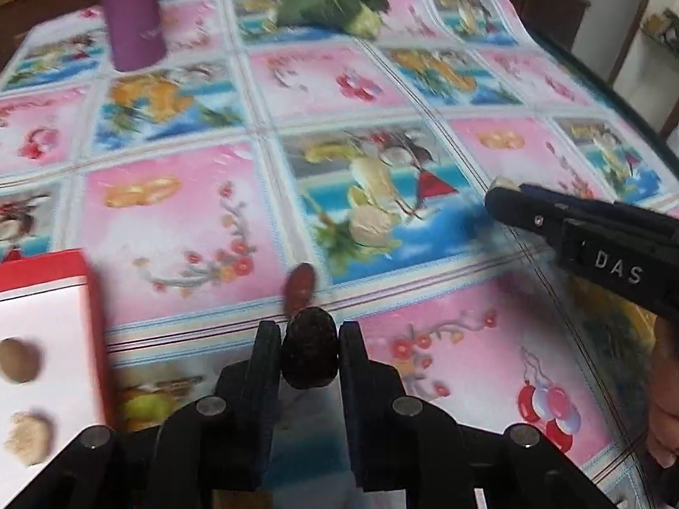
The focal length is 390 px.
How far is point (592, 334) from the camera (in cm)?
18.8
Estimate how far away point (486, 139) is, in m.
0.300
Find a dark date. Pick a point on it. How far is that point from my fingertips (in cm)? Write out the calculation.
Where the fingertips would meet: at (308, 333), depth ≈ 13.1 cm
Dark date: at (309, 358), depth ≈ 11.3 cm
Forward = object depth − fingertip depth = 11.3 − 13.1 = -1.8 cm
Right of the fingertips ≈ 0.0 cm
Down from the fingertips ≈ 0.3 cm
Distance = √(forward² + right² + down²) = √((-1.8)² + 0.0² + 0.3²) = 1.8 cm
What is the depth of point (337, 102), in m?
0.315
